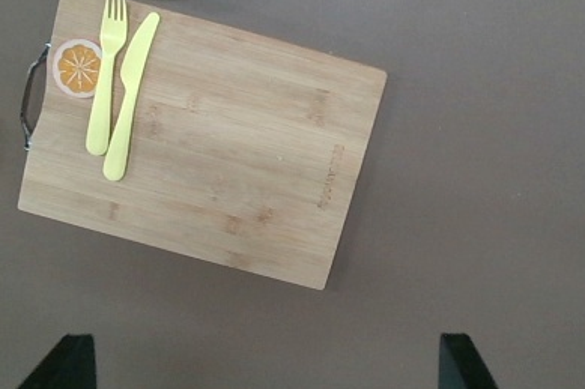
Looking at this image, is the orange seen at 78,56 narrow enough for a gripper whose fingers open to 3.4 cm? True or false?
false
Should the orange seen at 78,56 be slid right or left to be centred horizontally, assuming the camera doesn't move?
right
